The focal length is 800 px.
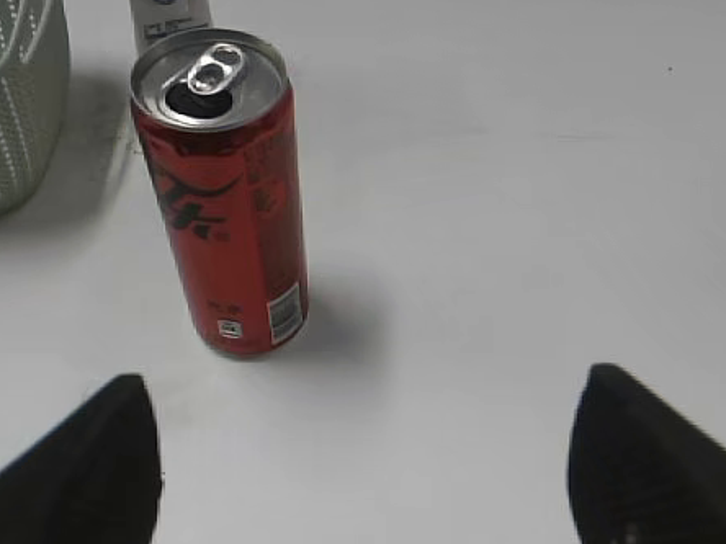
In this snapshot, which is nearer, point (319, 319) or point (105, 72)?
point (319, 319)

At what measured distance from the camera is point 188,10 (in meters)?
0.40

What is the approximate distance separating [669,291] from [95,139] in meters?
0.32

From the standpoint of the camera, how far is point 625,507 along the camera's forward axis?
4.00 inches

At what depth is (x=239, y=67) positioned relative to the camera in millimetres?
274

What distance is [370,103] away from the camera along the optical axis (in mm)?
477

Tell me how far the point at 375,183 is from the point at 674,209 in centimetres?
15.9

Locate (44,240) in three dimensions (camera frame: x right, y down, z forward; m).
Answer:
(-0.162, -0.016, 0.413)

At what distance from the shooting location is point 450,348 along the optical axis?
370 millimetres

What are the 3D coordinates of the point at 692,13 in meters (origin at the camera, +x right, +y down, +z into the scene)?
(0.218, -0.171, 0.530)

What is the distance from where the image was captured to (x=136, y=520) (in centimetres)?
11.0

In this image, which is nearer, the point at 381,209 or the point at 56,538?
the point at 56,538

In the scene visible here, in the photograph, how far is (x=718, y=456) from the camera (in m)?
0.09

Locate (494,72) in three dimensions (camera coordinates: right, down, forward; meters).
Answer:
(0.081, -0.123, 0.494)

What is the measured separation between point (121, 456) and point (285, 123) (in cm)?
19.2

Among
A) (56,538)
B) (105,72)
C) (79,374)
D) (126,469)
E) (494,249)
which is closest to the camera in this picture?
(56,538)

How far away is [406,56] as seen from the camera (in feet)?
1.66

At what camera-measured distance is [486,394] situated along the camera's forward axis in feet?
1.17

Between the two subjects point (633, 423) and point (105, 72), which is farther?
point (105, 72)

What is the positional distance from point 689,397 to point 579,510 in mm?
261

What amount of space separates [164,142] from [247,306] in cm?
9.1

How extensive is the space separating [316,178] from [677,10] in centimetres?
28.0

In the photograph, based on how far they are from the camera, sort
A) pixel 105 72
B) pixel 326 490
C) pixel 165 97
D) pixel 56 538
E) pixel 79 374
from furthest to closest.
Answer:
pixel 105 72 > pixel 79 374 > pixel 326 490 > pixel 165 97 > pixel 56 538
